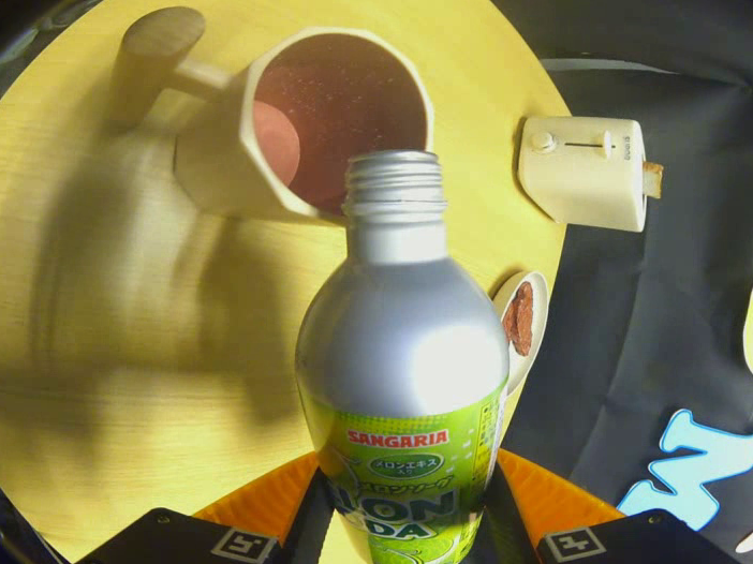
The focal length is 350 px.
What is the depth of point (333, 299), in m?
0.09
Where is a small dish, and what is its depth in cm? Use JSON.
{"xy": [522, 320], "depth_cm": 51.1}
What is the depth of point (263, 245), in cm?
24.2
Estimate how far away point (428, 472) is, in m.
0.09
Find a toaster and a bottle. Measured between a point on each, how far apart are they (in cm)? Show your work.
Toaster: at (586, 172), depth ≈ 37.9 cm
Bottle: at (401, 365), depth ≈ 8.1 cm
Difference across the image ≈ 32.1 cm
Depth difference = 37.9 − 8.1 = 29.8 cm
Total distance = √(difference across the image² + depth difference²) = √(32.1² + 29.8²) = 43.8 cm
